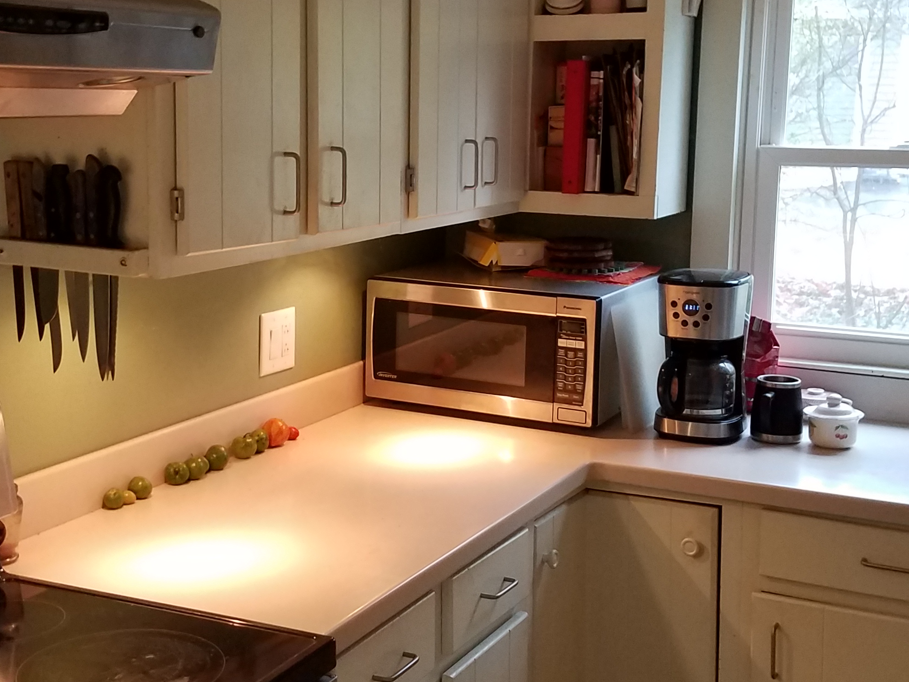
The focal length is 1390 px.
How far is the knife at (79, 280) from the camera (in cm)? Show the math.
Edges: (82, 168), (81, 357)
Physical size parallel to the image plane ≈ 29.0 cm
Size in the image = sqrt((82 - 81)^2 + (357 - 168)^2) = 189 px
Distance from the camera = focal length * physical size / size in the image = 1390 * 29.0 / 189 = 213.3 cm
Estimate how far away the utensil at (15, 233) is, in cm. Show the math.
Edges: (10, 159), (22, 338)
Physical size parallel to the image plane ≈ 27.2 cm
Size in the image = sqrt((22 - 10)^2 + (338 - 159)^2) = 179 px
Distance from the camera = focal length * physical size / size in the image = 1390 * 27.2 / 179 = 211.2 cm
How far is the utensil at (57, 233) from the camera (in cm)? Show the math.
Edges: (56, 163), (56, 370)
Physical size parallel to the image plane ≈ 30.9 cm
Size in the image = 370 - 163 = 207 px
Distance from the camera = focal length * physical size / size in the image = 1390 * 30.9 / 207 = 207.5 cm
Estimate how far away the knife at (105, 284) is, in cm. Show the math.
Edges: (110, 164), (103, 377)
Physical size parallel to the image plane ≈ 31.1 cm
Size in the image = sqrt((110 - 103)^2 + (377 - 164)^2) = 213 px
Distance from the camera = focal length * physical size / size in the image = 1390 * 31.1 / 213 = 203.0 cm
